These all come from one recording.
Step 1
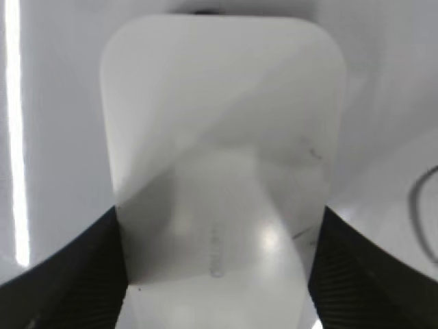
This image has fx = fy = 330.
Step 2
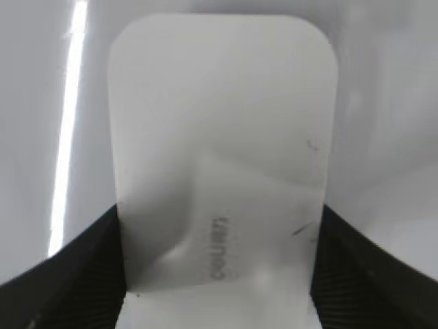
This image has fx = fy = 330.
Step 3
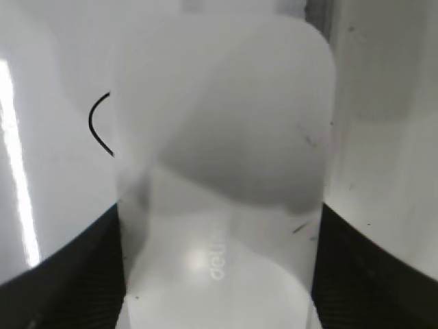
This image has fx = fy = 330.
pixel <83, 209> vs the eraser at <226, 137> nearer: the eraser at <226, 137>
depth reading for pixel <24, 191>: 22.3 cm
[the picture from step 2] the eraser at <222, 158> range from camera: 9.5 cm
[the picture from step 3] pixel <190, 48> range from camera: 8.6 cm
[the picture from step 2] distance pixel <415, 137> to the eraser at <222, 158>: 7.6 cm
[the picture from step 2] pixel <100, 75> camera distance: 13.4 cm
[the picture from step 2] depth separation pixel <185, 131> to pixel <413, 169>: 3.5 cm
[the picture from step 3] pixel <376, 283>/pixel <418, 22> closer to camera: pixel <376, 283>
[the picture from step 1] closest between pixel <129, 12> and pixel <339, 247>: pixel <339, 247>
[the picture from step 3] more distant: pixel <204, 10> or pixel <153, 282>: pixel <204, 10>
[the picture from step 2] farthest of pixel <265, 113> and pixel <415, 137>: pixel <415, 137>
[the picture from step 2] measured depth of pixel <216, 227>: 10.1 cm
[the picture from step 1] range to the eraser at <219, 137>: 9.1 cm
